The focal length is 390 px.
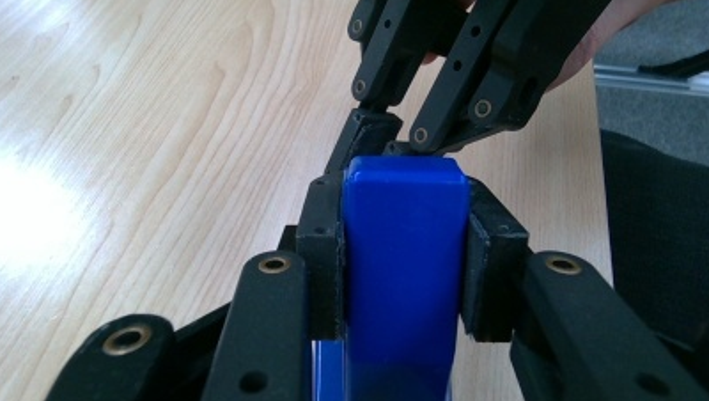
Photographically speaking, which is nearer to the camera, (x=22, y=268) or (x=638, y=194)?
(x=22, y=268)

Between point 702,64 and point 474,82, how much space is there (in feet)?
4.410

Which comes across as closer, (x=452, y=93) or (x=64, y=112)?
(x=452, y=93)

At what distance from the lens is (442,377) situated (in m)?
0.080

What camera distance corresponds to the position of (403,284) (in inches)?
2.83

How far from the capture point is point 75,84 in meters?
0.281

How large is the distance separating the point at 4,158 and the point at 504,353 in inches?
12.48

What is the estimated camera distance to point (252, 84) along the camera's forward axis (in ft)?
0.869

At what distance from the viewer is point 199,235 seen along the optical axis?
206 millimetres

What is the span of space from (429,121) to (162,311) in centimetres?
15.4

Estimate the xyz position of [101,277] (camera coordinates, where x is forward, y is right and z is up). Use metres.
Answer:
(0.197, -0.130, -0.040)

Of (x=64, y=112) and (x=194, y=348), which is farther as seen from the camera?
(x=64, y=112)

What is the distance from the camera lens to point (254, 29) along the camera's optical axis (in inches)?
11.74

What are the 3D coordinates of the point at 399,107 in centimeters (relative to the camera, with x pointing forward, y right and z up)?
(24.1, 2.8, 5.8)

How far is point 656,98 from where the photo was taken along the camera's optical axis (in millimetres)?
1060

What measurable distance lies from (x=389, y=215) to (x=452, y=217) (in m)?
0.011

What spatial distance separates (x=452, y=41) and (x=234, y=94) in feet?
0.544

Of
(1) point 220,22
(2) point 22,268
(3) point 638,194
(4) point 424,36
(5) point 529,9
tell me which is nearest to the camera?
(5) point 529,9

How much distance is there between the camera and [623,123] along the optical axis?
102.9cm

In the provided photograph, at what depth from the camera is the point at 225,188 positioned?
0.722 ft

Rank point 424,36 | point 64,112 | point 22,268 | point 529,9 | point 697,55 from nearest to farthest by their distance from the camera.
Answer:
point 529,9
point 424,36
point 22,268
point 64,112
point 697,55

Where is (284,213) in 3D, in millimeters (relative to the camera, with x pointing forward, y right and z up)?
(208, -38, -7)

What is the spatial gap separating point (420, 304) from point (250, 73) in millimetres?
242
